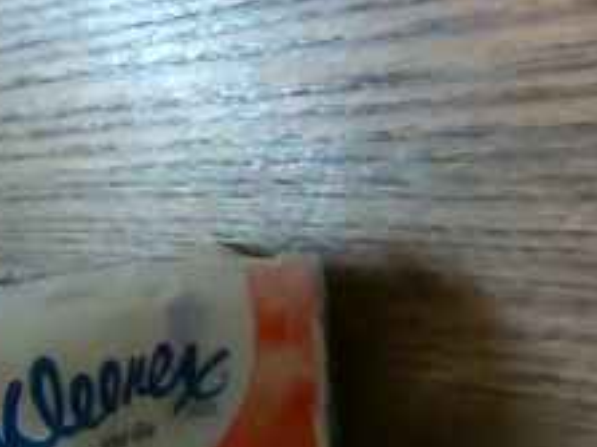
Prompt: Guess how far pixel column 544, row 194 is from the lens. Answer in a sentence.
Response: Pixel column 544, row 194 has a depth from the camera of 9.8 cm.

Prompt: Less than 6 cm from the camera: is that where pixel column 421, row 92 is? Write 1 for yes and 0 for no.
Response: 0

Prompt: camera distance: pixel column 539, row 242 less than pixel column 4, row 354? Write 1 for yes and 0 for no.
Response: 0

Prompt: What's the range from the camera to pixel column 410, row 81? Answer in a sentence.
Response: In camera coordinates, pixel column 410, row 81 has a depth of 10.4 cm.

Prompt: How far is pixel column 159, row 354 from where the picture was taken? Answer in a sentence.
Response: Looking through the camera, pixel column 159, row 354 is about 8.5 cm away.

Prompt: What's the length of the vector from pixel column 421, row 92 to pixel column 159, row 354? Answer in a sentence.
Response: In the real scene, pixel column 421, row 92 and pixel column 159, row 354 are separated by 4.2 cm, point to point.

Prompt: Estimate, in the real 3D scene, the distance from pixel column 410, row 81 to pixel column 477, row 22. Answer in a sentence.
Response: The 3D distance between pixel column 410, row 81 and pixel column 477, row 22 comes to 0.9 cm.

